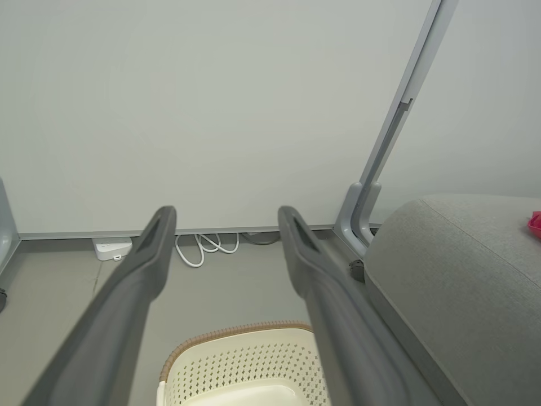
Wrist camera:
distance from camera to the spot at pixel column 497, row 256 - 487 mm
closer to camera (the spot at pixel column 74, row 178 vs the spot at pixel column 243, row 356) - The spot at pixel column 243, row 356
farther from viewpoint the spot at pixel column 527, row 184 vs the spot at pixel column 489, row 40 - The spot at pixel column 527, row 184
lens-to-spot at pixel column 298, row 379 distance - 527 mm
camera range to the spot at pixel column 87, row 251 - 695 mm
